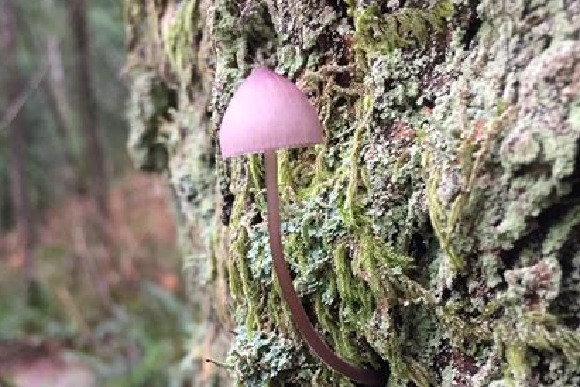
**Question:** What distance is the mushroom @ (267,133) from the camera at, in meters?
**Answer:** Approx. 0.139 meters.

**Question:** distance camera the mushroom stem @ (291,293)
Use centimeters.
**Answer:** Approx. 14.9 centimeters.

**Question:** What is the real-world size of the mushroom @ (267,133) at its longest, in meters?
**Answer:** Approx. 0.046 meters.

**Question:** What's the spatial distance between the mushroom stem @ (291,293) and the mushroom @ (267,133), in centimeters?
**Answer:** Approx. 2.6 centimeters.

